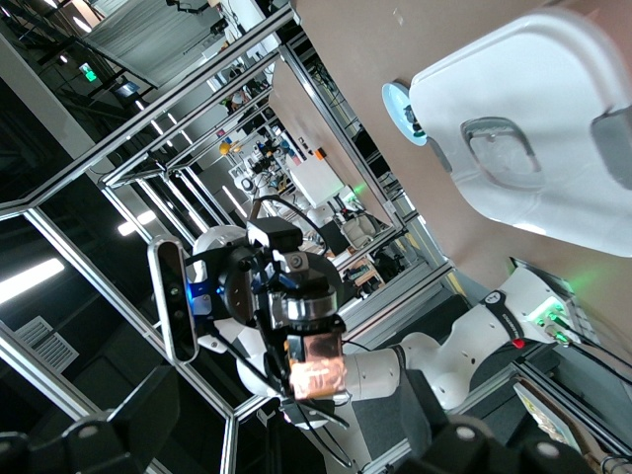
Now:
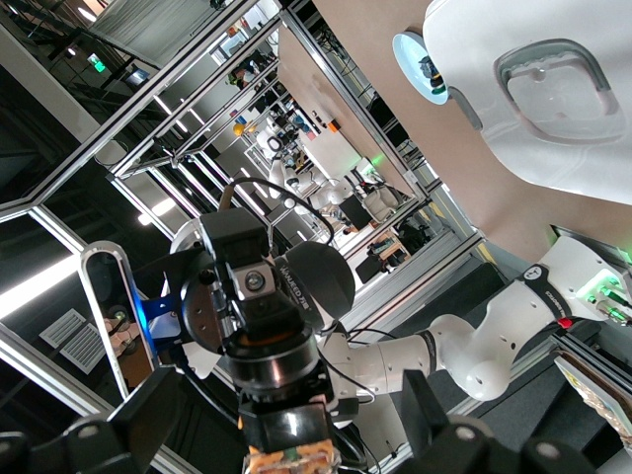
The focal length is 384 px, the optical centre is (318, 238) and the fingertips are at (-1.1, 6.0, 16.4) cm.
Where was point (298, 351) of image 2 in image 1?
[325, 300]
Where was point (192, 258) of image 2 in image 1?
[228, 252]
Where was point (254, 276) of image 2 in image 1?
[295, 258]
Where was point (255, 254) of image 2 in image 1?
[294, 245]
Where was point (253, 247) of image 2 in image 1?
[293, 241]
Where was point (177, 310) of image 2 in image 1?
[211, 293]
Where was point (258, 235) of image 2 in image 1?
[296, 233]
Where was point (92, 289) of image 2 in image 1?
[159, 270]
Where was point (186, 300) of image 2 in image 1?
[226, 282]
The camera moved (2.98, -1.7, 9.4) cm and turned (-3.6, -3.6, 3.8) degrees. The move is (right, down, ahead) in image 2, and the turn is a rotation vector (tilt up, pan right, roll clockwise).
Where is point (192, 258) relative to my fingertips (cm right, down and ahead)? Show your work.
Same point in image 1: (228, 252)
Lens distortion: small
Without the rotation = (228, 252) rotated by (3.6, 3.6, -3.8) degrees = (253, 233)
Parallax in x = 253 - 192 = 61 px
Pixels from centre = 253 - 318 = -65 px
Depth = (focal length * move right - pixels from centre * move ahead) / parallax = (384 * 2.98 - (-65) * 9.4) / 61 = (1144.32 - (-611)) / 61 = 1755.32 / 61 = 28.8 cm
Right of the camera = (x - centre x) * depth / focal length = (192 - 318) * 28.8 / 384 = -9.5 cm
Down from the camera = (y - centre y) * depth / focal length = (258 - 238) * 28.8 / 384 = 1.5 cm
From the fingertips = (right, down, depth) - fingertips = (-9.5, 1.5, 28.8) - (-1.1, 6.0, 16.4) = (-8.4, -4.5, 12.4) cm
Between the fingers? no
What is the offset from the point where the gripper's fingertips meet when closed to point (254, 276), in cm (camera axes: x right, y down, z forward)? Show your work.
Same point in image 1: (295, 258)
Lens distortion: small
Without the rotation = (295, 258) rotated by (3.6, 3.6, -3.8) degrees = (320, 235)
Parallax in x = 320 - 254 = 66 px
Pixels from centre = 320 - 318 = 2 px
Depth = (focal length * move right - pixels from centre * move ahead) / parallax = (384 * 2.98 - 2 * 9.4) / 66 = (1144.32 - 18.8) / 66 = 1125.52 / 66 = 17.1 cm
Right of the camera = (x - centre x) * depth / focal length = (254 - 318) * 17.1 / 384 = -2.9 cm
Down from the camera = (y - centre y) * depth / focal length = (276 - 238) * 17.1 / 384 = 1.7 cm
From the fingertips = (right, down, depth) - fingertips = (-2.9, 1.7, 17.1) - (-1.1, 6.0, 16.4) = (-1.8, -4.3, 0.7) cm
Between the fingers? no
